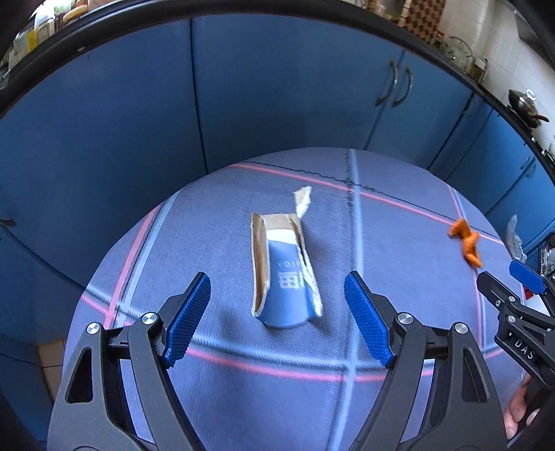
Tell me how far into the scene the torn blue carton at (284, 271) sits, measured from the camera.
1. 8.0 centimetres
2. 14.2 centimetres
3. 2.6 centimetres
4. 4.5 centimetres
2

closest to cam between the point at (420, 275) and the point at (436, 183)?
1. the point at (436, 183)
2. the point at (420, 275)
2

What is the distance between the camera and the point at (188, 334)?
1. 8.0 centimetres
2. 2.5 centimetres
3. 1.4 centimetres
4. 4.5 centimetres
1

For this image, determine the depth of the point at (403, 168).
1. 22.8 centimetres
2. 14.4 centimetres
1

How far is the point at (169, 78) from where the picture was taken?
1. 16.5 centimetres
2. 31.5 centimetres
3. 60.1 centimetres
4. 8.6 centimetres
1

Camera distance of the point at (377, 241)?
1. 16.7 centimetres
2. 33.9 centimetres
1

